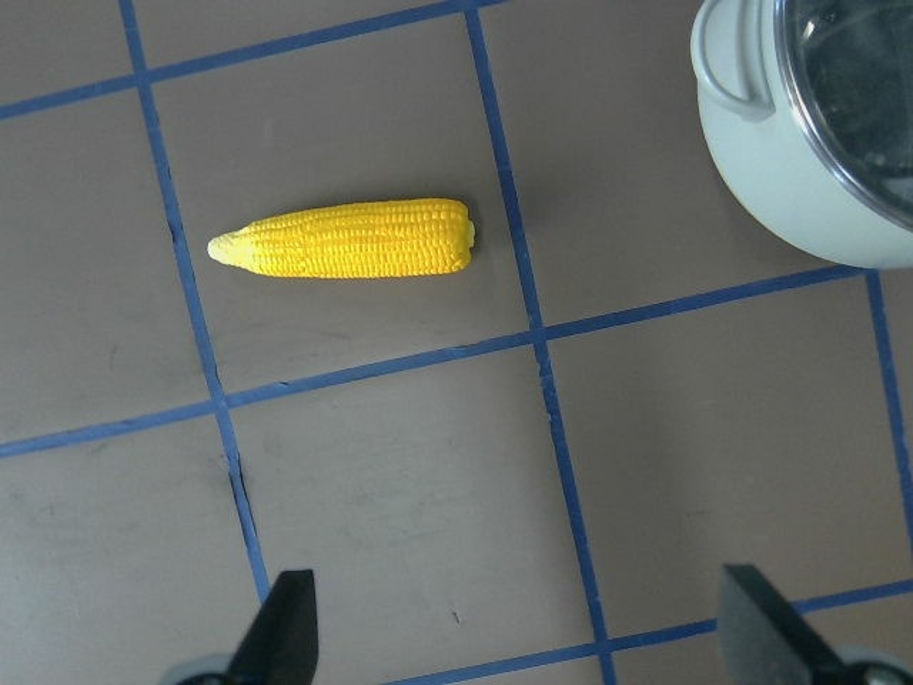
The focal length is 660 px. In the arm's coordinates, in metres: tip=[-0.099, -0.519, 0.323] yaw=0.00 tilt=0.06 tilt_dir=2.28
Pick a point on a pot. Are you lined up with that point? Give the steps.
Pot: pixel (803, 79)
Going straight down, the gripper lands at: (494, 395)
Error right in the image ~ 0.154 m
Error up in the image ~ 0.177 m
Image right, in the arm's axes = (cos(yaw), sin(yaw)) = (cos(0.00), sin(0.00)) = (1.000, 0.000)
Image up, in the arm's axes = (-sin(yaw), cos(yaw)) = (0.000, 1.000)
Move = error right * image right + error up * image up = 0.154 * (1.000, 0.000) + 0.177 * (0.000, 1.000) = (0.154, 0.177) m
Goal = tip + move = (-0.099, -0.519) + (0.154, 0.177) = (0.055, -0.342) m
Length of the move = sqrt(0.154**2 + 0.177**2) = 0.235 m
Lined up (within 0.02 m)? 0.235 >= 0.02, so no
